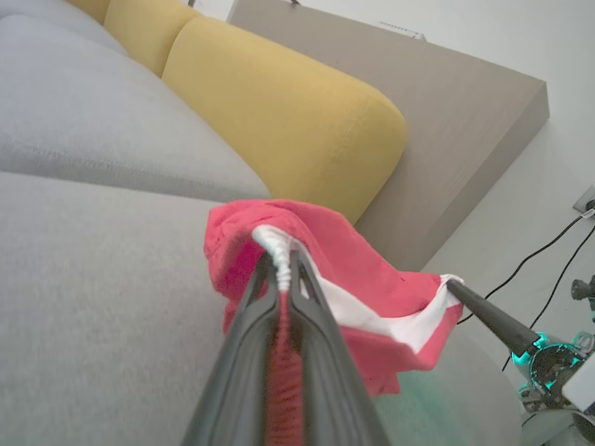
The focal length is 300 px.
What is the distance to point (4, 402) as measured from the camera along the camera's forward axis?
122mm

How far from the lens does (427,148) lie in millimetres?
911

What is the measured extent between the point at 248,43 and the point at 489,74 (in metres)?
0.745

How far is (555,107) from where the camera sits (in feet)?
3.034

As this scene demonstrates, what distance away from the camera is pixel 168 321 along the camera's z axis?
20.8 cm

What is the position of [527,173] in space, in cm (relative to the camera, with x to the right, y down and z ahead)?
(70.8, -15.1, 95.6)

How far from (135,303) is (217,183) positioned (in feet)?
1.472

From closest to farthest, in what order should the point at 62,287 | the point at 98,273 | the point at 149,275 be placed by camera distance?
the point at 62,287
the point at 98,273
the point at 149,275

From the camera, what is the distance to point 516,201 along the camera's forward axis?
3.179 feet

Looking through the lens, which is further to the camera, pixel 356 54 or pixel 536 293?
pixel 356 54

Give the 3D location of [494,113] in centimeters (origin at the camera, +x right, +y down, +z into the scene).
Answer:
(51.0, -28.6, 81.1)

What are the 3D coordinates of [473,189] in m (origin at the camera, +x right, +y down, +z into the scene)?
(0.514, -0.098, 0.908)

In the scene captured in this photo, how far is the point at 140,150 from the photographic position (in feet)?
1.729

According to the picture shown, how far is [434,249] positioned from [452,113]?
0.434m

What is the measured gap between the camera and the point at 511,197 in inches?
38.48

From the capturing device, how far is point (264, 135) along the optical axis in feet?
2.902

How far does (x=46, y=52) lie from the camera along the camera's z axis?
0.694 meters

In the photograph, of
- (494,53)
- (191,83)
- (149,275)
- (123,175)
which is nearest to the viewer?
(149,275)

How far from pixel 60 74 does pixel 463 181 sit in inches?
39.41

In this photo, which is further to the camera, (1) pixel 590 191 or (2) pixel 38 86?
(1) pixel 590 191

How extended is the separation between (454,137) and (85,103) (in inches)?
35.13

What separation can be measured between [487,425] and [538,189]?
2.782 feet

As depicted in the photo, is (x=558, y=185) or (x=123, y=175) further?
(x=558, y=185)
